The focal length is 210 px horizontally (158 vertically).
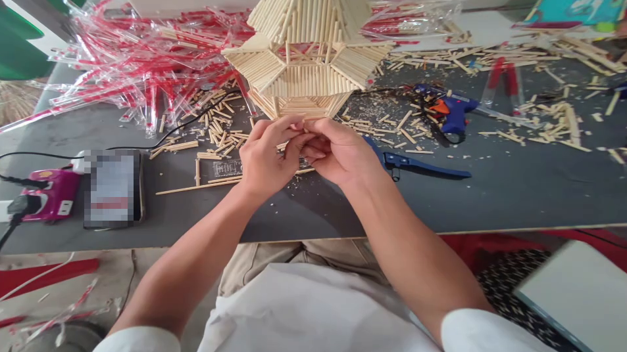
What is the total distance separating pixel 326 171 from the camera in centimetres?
26.0

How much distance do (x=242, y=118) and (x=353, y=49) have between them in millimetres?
220

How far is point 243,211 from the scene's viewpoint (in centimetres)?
24.9

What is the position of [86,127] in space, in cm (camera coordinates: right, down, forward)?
(-42.3, -12.0, 30.7)

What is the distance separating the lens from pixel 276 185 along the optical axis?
0.246m

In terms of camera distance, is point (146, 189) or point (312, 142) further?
point (146, 189)

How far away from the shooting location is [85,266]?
79.9 cm

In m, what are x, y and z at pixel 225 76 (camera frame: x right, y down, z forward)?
(-0.178, -0.268, 0.373)

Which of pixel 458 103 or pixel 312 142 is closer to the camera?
pixel 312 142

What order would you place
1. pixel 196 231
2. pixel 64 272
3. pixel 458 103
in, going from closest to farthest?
1. pixel 196 231
2. pixel 458 103
3. pixel 64 272

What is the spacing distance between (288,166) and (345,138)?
7.6cm

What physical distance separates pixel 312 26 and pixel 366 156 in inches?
7.40

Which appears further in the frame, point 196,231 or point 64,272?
point 64,272

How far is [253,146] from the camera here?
8.22 inches

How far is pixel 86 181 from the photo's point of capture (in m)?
0.266

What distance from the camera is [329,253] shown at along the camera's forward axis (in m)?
0.400

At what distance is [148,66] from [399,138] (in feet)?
1.620

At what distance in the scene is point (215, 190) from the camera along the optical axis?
1.007 ft

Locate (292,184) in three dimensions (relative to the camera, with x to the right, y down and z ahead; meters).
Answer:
(-0.035, 0.017, 0.330)

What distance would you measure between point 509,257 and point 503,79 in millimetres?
498

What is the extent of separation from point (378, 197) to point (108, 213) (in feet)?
1.168

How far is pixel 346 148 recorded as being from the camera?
229 mm

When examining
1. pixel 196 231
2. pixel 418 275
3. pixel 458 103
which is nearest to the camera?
pixel 196 231
